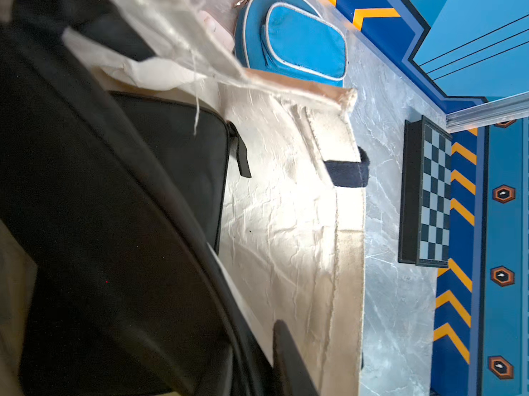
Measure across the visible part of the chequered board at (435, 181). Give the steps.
Real span ≈ 31.1 cm
Edges: (432, 265), (438, 129)
Span in pixels = √((438 - 432)² + (265 - 129)²) = 136 px
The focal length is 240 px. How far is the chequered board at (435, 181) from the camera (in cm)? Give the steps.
Depth = focal length × real span / span in pixels = 240 × 31.1 / 136 = 54.9 cm
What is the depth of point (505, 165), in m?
0.643
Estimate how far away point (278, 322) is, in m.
0.098
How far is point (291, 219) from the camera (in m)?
0.283
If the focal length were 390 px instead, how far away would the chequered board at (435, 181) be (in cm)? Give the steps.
Depth = focal length × real span / span in pixels = 390 × 31.1 / 136 = 89.2 cm
